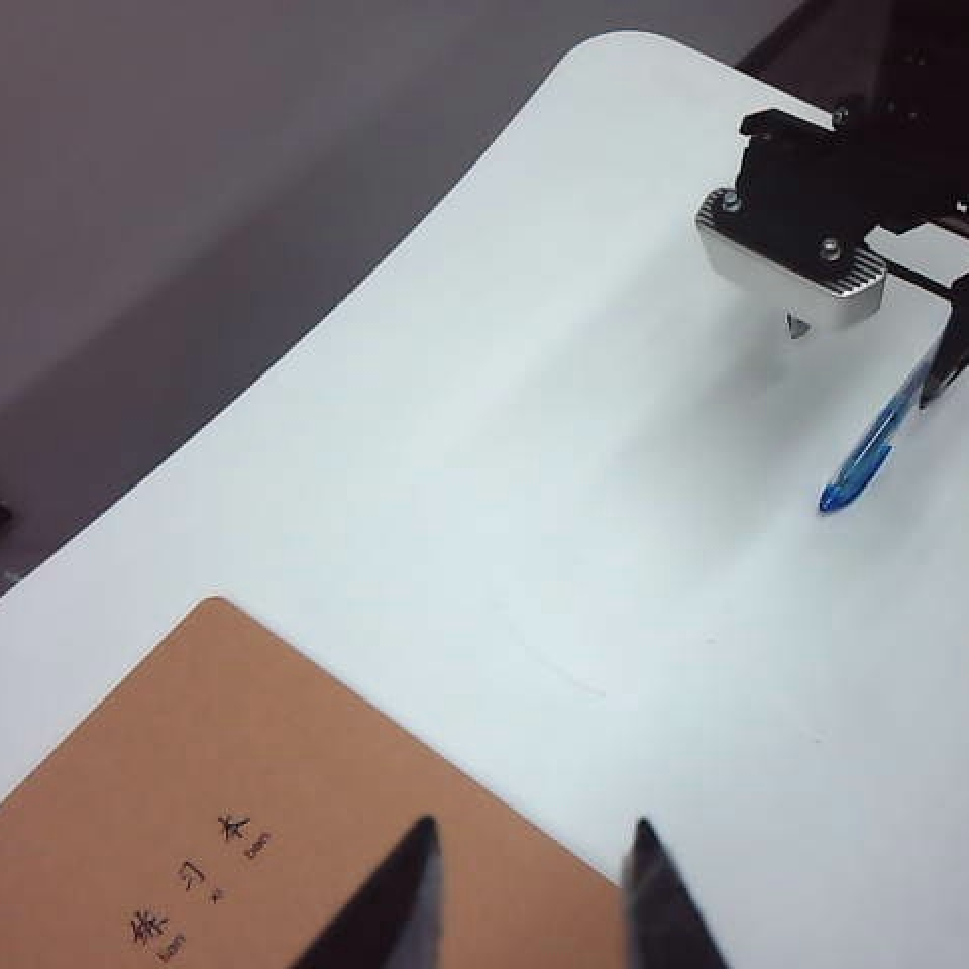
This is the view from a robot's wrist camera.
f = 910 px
Viewing this photo upside down, on which side of the whole tan-brown kraft-covered notebook at pixel column 227, row 798 does the pen at pixel column 873, row 449 appear: right or left? -> Left.
After releasing the whole tan-brown kraft-covered notebook at pixel column 227, row 798, which way in the camera image should the wrist move to get to the pen at pixel column 873, row 449, right or left? -> Right.
